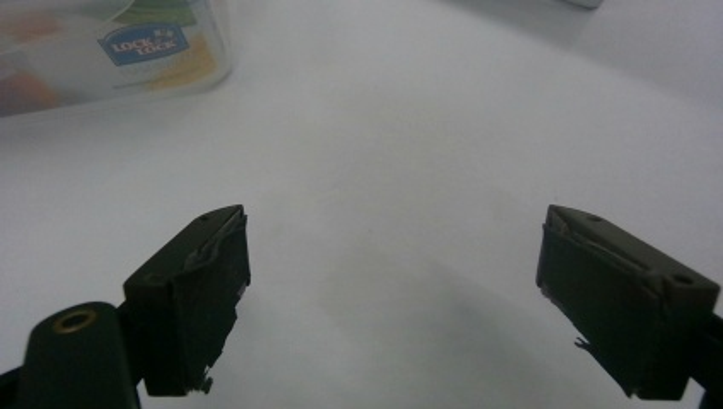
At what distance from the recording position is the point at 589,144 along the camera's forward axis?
16.0 cm

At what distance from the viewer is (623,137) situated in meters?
0.162

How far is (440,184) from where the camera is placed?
15.2cm

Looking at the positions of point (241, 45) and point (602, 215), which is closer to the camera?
point (602, 215)

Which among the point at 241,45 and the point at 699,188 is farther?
the point at 241,45

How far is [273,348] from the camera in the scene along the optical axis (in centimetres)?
12.6

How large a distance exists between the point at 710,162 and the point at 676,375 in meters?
0.140

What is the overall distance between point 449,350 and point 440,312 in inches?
0.49

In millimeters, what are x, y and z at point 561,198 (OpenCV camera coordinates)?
(81, -2, 149)

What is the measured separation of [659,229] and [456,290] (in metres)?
0.085

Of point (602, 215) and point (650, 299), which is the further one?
point (602, 215)

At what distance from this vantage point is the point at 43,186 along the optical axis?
0.153 m

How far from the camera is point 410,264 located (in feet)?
0.453

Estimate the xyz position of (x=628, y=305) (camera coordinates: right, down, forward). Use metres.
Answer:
(0.049, 0.019, 0.067)

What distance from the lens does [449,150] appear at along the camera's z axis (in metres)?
0.160

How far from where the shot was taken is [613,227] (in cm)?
8.0

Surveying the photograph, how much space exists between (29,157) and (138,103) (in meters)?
0.050

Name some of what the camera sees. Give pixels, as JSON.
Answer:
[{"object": "box", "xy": [109, 51]}]
